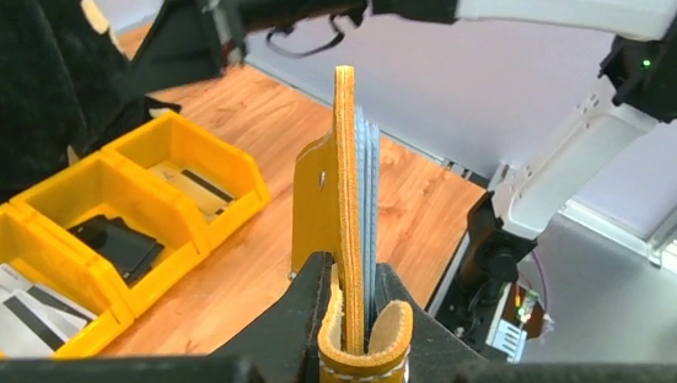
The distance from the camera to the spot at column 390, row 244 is 75.2 cm.
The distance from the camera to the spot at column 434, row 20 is 42.7 cm.
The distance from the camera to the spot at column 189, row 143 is 73.5 cm.
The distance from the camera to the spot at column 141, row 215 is 65.8 cm.
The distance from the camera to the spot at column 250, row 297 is 64.1 cm.
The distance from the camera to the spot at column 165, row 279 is 59.6 cm.
